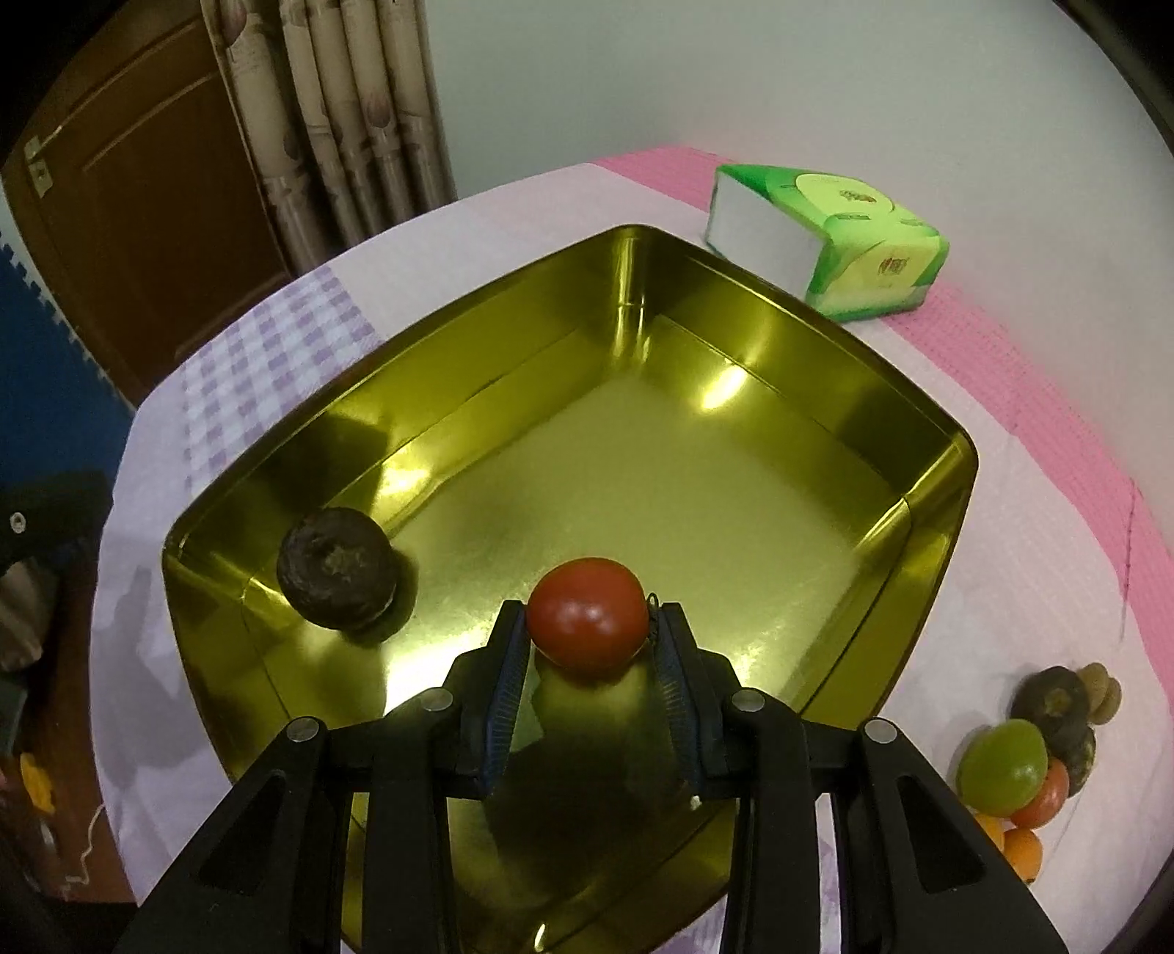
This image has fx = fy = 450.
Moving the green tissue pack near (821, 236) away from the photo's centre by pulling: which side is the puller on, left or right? right
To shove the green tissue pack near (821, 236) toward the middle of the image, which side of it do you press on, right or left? right
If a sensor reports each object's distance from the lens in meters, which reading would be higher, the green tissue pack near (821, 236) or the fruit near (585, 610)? the green tissue pack
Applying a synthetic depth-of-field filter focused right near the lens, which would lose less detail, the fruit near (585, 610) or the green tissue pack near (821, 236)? the fruit
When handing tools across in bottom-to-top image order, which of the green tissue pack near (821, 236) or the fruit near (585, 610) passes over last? the green tissue pack
